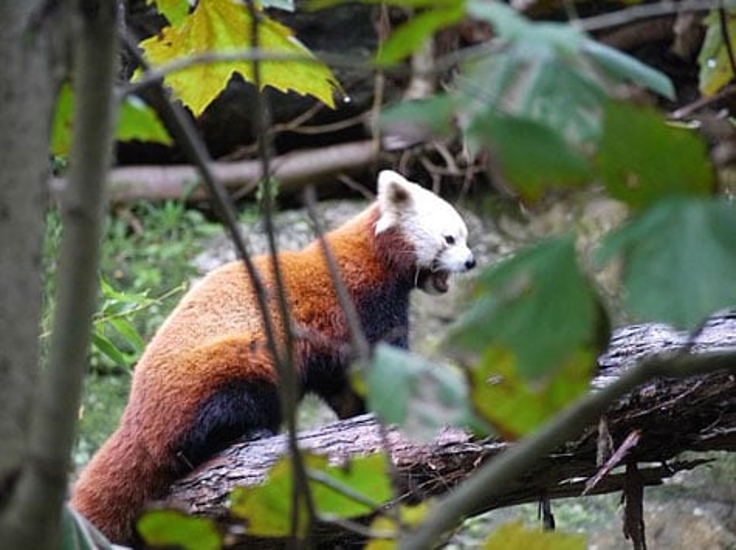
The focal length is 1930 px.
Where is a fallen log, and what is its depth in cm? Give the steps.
Position in the image: (237, 172)
Edges: (55, 191), (374, 160)
Size in the image = √((374 - 55)² + (191 - 160)²) = 321 px
Physical size ≈ 65.4 cm
Depth = focal length × physical size / size in the image = 1930 × 65.4 / 321 = 393.2 cm
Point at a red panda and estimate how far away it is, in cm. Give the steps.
Position in the image: (236, 360)
Edges: (72, 502), (447, 205)
Size in the image = √((447 - 72)² + (502 - 205)²) = 478 px
Physical size ≈ 61.8 cm
Depth = focal length × physical size / size in the image = 1930 × 61.8 / 478 = 249.5 cm
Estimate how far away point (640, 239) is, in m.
0.971
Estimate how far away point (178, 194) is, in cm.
393.6
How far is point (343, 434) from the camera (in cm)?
205.3
